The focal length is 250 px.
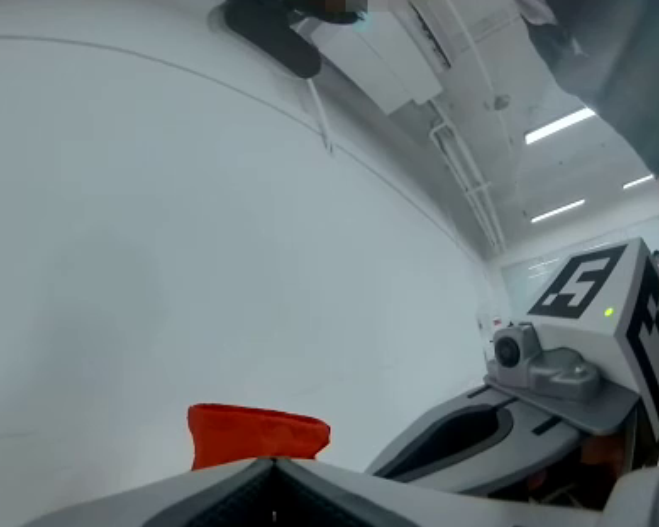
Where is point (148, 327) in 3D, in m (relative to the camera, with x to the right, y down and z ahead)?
(-0.336, 0.107, 0.391)

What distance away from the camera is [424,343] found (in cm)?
134.0

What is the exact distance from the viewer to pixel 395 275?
1.338 metres

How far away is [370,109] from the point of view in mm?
2513

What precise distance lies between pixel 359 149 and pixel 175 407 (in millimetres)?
1930

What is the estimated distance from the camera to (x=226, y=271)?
1.910 ft

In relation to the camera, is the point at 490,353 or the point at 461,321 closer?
the point at 461,321

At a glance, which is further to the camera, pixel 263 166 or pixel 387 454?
pixel 263 166

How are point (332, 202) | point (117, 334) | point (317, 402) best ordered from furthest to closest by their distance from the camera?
1. point (332, 202)
2. point (317, 402)
3. point (117, 334)

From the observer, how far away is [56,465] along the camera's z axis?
0.537 ft

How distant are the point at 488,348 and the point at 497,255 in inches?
164.75

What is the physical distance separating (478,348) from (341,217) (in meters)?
2.310

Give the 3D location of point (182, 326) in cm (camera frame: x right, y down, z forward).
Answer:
(-29.2, 11.6, 44.4)

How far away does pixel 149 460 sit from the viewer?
280 millimetres

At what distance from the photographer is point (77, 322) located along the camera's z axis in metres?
0.297

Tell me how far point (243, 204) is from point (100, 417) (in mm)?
635

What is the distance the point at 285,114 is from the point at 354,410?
50.45 inches

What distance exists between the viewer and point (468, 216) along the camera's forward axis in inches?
185.14

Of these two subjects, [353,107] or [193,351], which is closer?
[193,351]

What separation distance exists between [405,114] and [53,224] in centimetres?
319.5

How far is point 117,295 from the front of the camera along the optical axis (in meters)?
0.373

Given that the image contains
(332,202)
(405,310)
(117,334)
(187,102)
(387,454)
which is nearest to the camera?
(387,454)

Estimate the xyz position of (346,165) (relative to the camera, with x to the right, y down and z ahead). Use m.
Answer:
(0.100, -0.533, 1.433)
